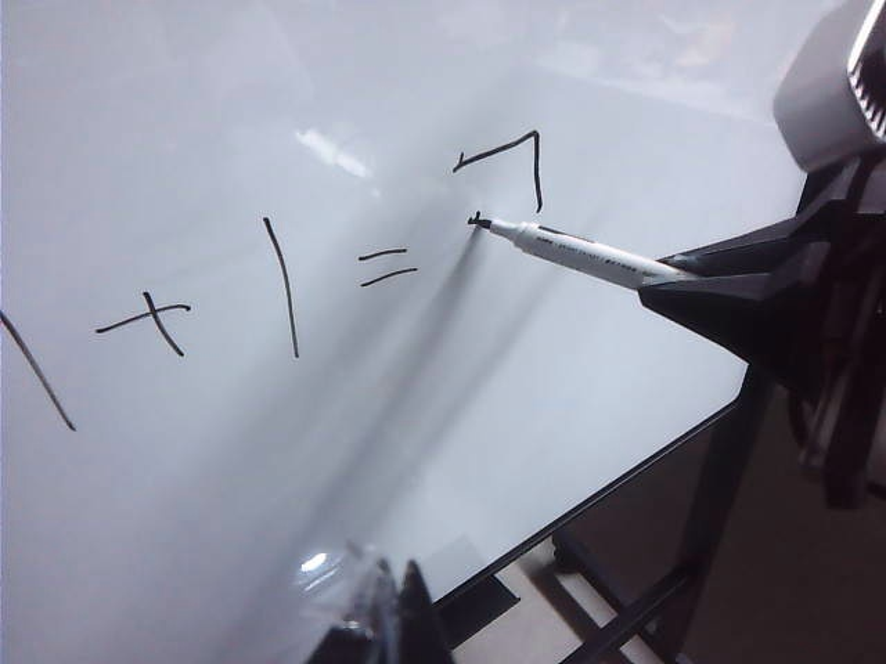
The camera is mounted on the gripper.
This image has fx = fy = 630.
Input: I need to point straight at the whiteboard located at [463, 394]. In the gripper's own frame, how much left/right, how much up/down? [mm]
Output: right: 12 millimetres, down: 138 millimetres
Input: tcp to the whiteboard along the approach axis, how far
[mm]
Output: 251 millimetres
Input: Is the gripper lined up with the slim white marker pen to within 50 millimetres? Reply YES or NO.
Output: NO
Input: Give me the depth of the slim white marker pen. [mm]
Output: 289 millimetres
